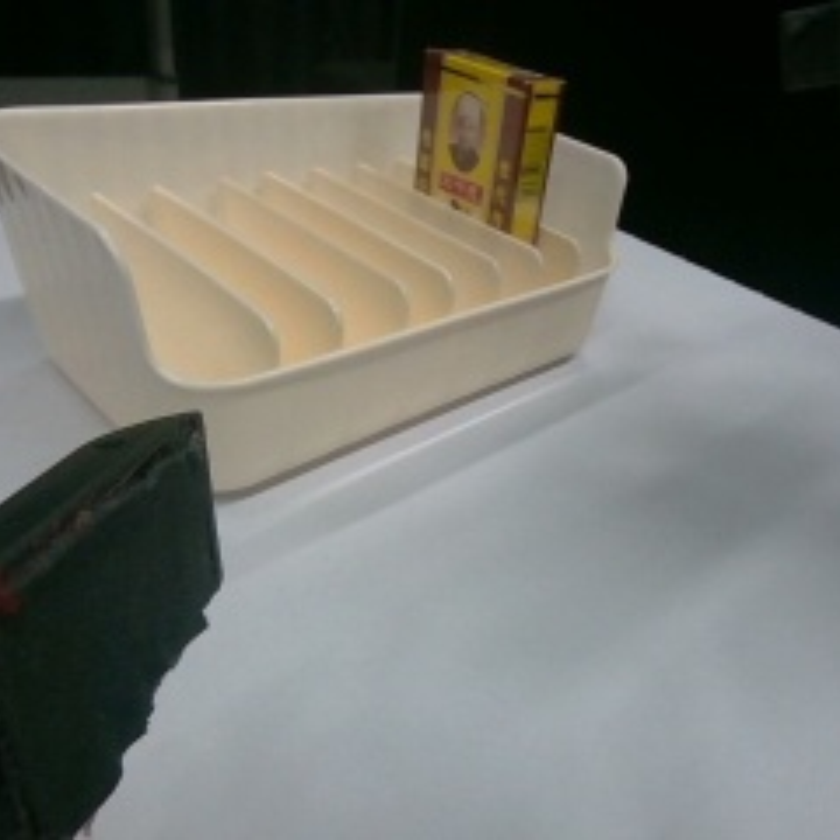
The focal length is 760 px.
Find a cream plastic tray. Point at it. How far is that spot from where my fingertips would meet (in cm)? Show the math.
Where the fingertips would meet: at (575, 471), depth ≈ 11.4 cm
Cream plastic tray: at (267, 330), depth ≈ 23.4 cm
Ahead = object depth - fingertip depth = 23.4 - 11.4 = 12.0 cm
Right of the fingertips ≈ -8.5 cm
Down from the fingertips ≈ -3.5 cm
Distance = sqrt(ahead^2 + right^2 + down^2) = sqrt(12.0^2 + (-8.5)^2 + (-3.5)^2) = 15.1 cm
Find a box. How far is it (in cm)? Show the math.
Pixel: (491, 103)
Edge pixels: (468, 211), (497, 60)
Size in pixels = sqrt((497 - 468)^2 + (211 - 60)^2) = 154 px
Physical size ≈ 6.4 cm
Distance = focal length * physical size / size in pixels = 760 * 6.4 / 154 = 31.6 cm
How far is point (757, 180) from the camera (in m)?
0.791
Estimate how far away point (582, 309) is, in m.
0.350
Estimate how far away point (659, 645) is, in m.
0.234
